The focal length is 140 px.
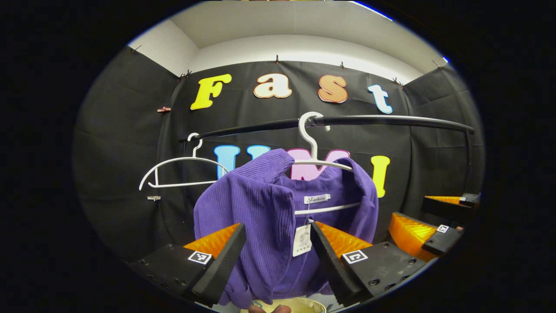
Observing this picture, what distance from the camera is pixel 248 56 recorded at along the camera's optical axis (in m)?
0.80

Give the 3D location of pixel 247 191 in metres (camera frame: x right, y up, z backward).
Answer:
(-0.044, -0.051, -0.187)

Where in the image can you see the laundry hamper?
(299,304)

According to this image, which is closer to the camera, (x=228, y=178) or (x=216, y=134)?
(x=228, y=178)

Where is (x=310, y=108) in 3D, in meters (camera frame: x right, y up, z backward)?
(0.176, 0.326, -0.710)

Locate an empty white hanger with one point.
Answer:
(182, 172)

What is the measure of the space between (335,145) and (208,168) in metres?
0.72

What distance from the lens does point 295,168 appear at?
2.271 ft

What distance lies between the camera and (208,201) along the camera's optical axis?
0.614 feet

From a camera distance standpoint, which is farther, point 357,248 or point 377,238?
point 377,238

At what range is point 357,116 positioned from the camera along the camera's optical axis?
0.549ft

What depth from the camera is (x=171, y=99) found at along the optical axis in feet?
2.51

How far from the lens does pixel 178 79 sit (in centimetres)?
78.2

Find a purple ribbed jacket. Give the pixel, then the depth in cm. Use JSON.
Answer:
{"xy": [264, 209], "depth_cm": 18.2}

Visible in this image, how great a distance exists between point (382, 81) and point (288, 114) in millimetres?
832

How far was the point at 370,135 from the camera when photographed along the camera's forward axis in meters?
0.65

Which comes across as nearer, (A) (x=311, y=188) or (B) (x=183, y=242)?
(A) (x=311, y=188)

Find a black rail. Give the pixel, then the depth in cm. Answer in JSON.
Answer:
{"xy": [382, 120], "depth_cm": 14.9}

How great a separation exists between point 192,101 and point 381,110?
126.4 centimetres

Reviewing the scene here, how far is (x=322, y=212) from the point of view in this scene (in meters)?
0.27

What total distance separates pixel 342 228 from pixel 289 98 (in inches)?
29.59
